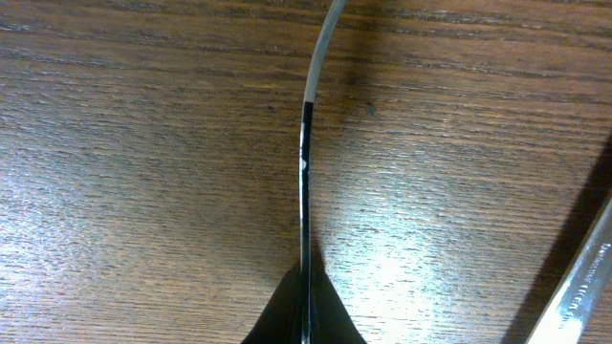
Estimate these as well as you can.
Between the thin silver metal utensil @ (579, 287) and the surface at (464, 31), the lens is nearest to the surface at (464, 31).
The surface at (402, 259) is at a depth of 0.085 meters.
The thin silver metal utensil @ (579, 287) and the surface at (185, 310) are 0.114 meters apart.
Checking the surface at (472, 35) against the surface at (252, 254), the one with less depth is the surface at (472, 35).
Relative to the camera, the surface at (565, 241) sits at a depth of 0.083 meters.
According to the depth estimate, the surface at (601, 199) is 0.078 meters from the camera.
